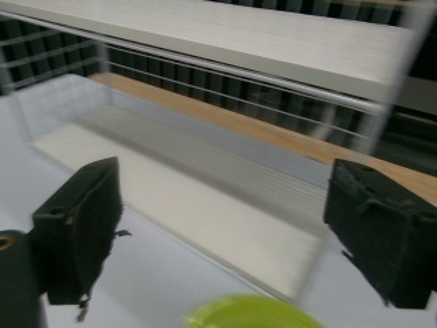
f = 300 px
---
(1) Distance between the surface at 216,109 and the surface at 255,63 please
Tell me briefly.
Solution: Close to 35.0 cm.
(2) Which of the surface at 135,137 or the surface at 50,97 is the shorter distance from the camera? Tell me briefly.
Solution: Looks like the surface at 135,137.
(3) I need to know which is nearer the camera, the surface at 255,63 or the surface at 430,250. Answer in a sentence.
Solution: That would be the surface at 430,250.
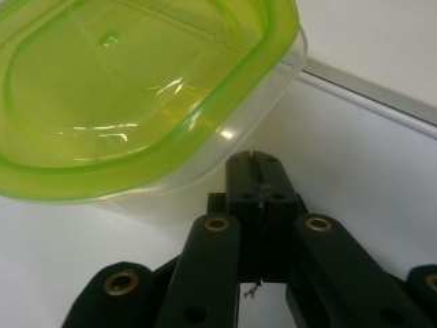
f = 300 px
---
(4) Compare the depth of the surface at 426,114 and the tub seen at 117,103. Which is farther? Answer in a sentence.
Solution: The tub seen at 117,103 is further away.
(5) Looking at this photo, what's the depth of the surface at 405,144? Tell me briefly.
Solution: Looks like 12.3 cm.
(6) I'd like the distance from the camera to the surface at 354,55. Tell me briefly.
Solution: Roughly 13.2 cm from the viewpoint.
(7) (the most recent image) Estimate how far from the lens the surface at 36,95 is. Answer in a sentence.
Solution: It's about 16.5 cm away.
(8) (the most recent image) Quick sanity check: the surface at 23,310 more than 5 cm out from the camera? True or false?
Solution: true
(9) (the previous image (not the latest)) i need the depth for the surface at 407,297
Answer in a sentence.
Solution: It's about 7.1 cm away.
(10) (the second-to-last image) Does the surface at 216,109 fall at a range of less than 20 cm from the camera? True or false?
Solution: false
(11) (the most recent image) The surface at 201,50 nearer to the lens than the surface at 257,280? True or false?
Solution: false
